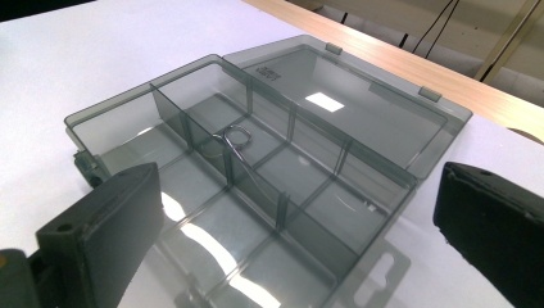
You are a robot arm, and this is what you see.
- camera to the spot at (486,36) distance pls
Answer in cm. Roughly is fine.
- Depth: 111 cm.
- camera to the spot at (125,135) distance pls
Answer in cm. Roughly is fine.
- Depth: 23 cm.
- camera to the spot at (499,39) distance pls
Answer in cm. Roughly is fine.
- Depth: 108 cm.
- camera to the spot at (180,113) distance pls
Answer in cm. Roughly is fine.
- Depth: 20 cm.
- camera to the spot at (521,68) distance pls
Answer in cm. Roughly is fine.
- Depth: 110 cm.
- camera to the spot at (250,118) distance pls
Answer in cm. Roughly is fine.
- Depth: 25 cm.
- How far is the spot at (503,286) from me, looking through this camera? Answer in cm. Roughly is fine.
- The spot at (503,286) sits about 7 cm away.
